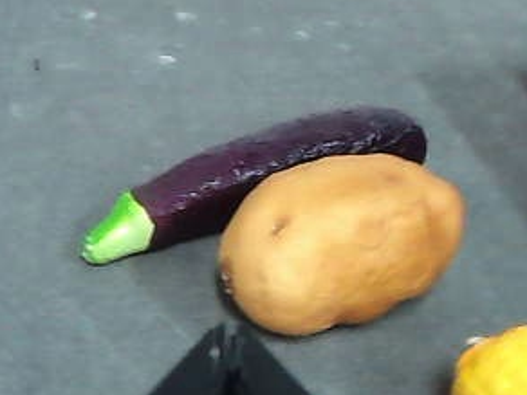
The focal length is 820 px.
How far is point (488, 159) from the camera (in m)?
0.428
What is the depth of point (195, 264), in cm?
33.6
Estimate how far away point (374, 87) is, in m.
0.490
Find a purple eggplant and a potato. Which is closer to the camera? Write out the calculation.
Purple eggplant: pixel (192, 199), depth ≈ 33.3 cm
Potato: pixel (342, 238), depth ≈ 27.8 cm
Depths: 27.8 < 33.3
Closer: potato
